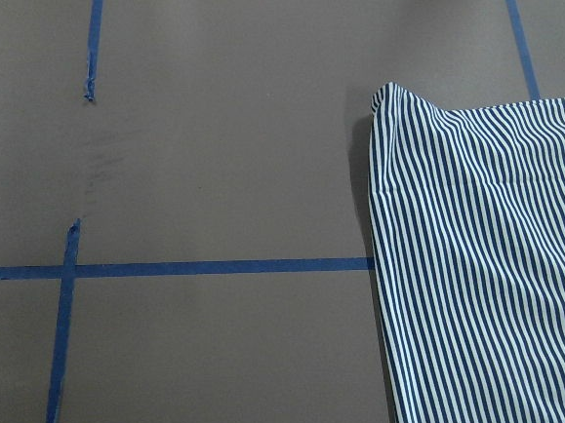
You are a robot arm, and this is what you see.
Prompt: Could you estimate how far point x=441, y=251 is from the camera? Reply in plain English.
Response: The camera is 35.6 cm from point x=441, y=251.

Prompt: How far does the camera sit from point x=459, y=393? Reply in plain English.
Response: It's about 32.6 cm away.

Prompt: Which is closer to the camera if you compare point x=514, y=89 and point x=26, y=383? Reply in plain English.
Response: Point x=26, y=383 is closer.

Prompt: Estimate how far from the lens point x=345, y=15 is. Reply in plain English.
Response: 43.5 cm, roughly.

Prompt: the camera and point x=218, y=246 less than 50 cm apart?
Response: yes

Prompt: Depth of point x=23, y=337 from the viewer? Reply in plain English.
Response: Point x=23, y=337 sits about 32.5 cm away.

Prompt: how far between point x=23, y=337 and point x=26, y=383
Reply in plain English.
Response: It comes to 3.2 cm.

